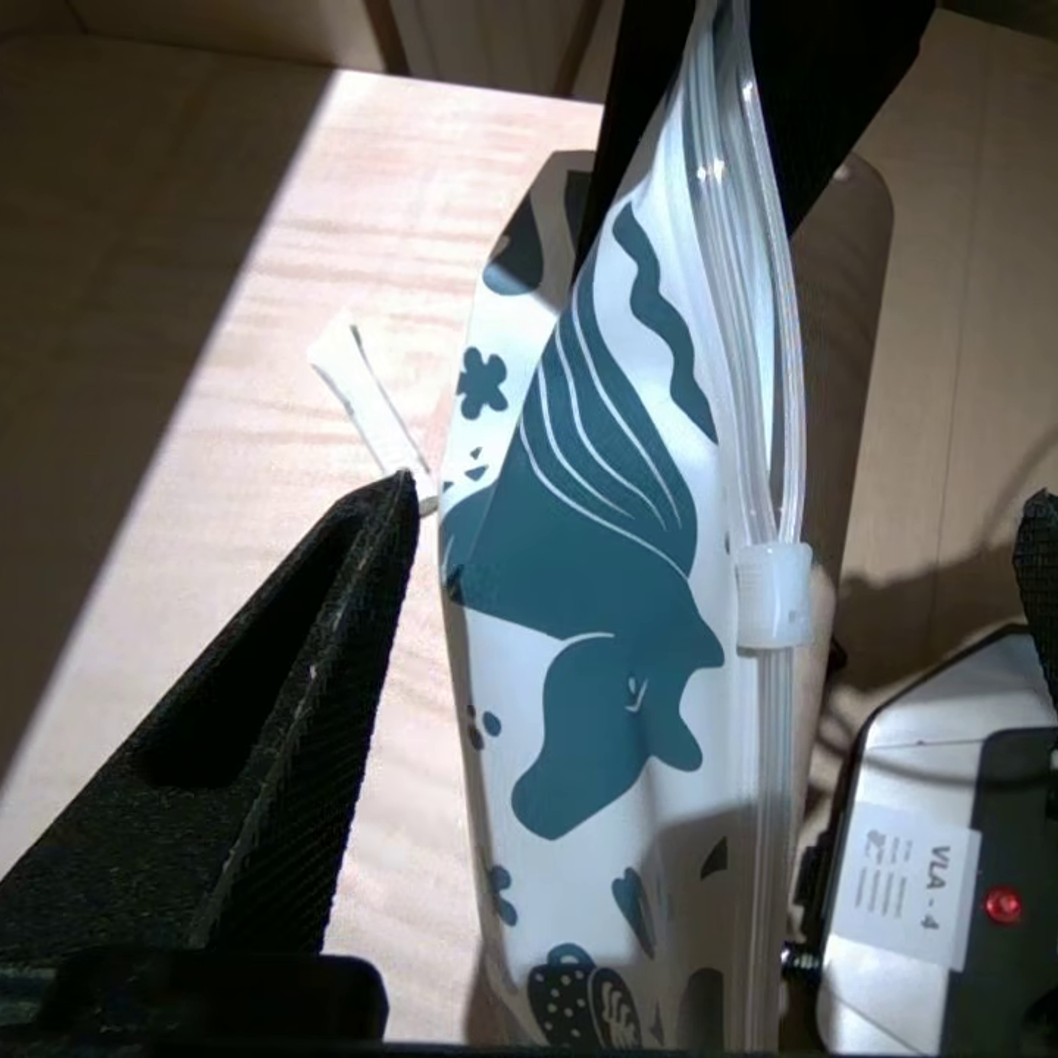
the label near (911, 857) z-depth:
28.8 in
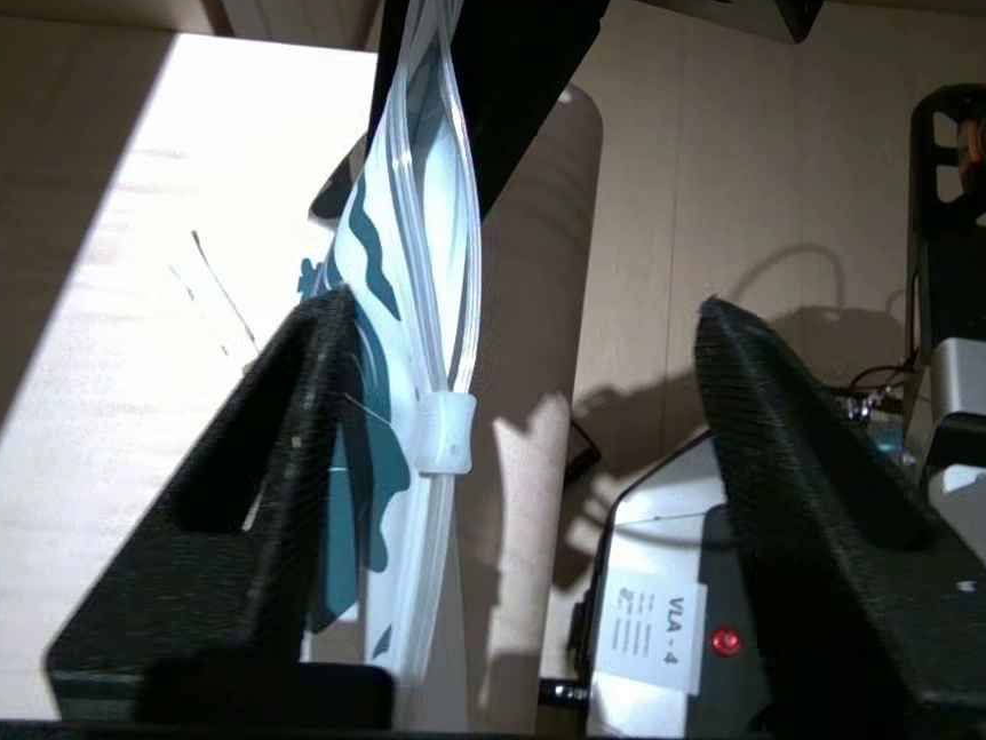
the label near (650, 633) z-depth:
28.6 in
